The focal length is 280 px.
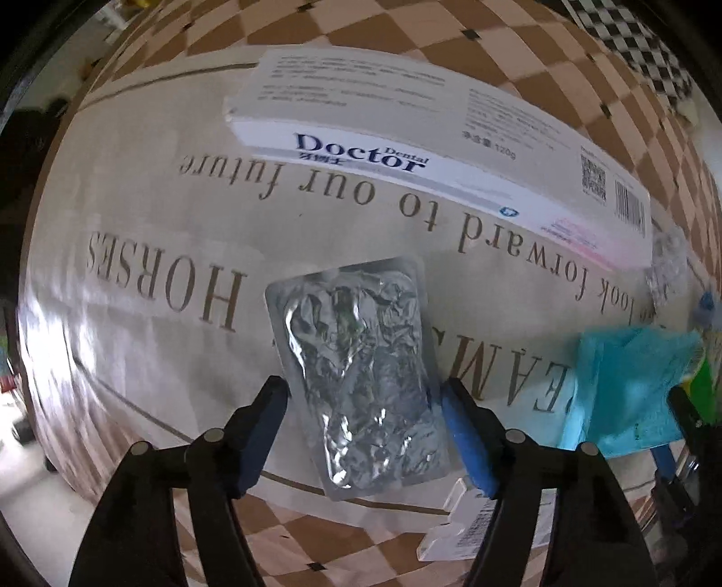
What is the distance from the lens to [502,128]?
0.08 metres

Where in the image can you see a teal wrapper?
[627, 389]

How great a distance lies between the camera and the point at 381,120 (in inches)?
3.25

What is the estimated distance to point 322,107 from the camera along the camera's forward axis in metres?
0.08

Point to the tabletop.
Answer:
(136, 235)

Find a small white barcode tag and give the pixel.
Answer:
(456, 524)

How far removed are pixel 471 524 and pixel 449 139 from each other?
0.17 meters

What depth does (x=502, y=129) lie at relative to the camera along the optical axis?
0.08 metres

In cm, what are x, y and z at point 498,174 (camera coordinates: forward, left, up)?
(8.4, -4.9, 4.9)

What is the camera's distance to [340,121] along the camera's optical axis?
82mm

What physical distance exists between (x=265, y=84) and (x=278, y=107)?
0.02m

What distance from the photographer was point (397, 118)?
8.2 centimetres

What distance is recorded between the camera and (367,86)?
0.267 feet

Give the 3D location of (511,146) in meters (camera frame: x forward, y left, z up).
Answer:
(0.083, -0.058, 0.063)

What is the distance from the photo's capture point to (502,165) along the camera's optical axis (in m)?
0.08

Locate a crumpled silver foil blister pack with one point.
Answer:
[361, 379]
